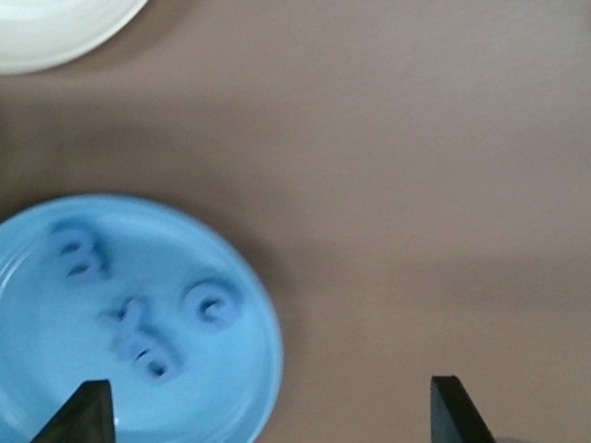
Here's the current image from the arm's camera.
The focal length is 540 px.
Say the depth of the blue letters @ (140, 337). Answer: 335 millimeters
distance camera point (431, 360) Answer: 356 millimeters
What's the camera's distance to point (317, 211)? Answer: 326 millimeters
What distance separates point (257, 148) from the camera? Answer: 314 millimeters
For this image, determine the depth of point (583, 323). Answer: 348 millimeters
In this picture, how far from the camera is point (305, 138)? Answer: 313 millimeters
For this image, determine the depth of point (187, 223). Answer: 308 millimeters
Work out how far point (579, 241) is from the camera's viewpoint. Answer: 332 millimeters
